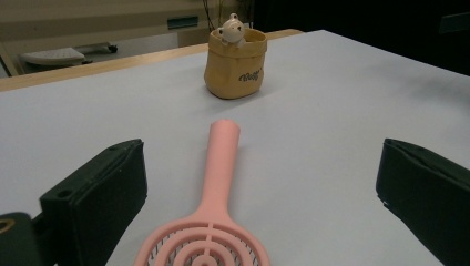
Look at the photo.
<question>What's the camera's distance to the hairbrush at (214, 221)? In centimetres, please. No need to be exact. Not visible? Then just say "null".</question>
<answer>16</answer>
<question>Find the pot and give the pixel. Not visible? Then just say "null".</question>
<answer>(235, 67)</answer>
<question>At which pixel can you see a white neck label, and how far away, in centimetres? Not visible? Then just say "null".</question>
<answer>null</answer>
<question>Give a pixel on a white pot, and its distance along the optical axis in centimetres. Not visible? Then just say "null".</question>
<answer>null</answer>
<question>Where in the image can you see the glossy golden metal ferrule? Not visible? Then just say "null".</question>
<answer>null</answer>
